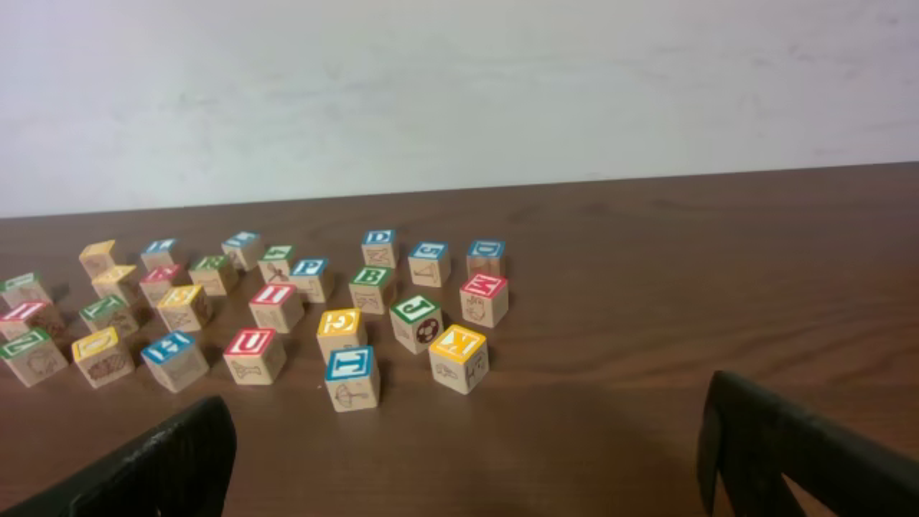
Q1. Which side of the green-faced cube at [417, 315] is the yellow block at [96, 342] not on, left or right?
A1. Right

Q2. Along the camera's left-right direction, which way would the yellow block at [96, 342] have to move to get closer to the green-faced cube at [417, 315]: left or right?
A2. Right

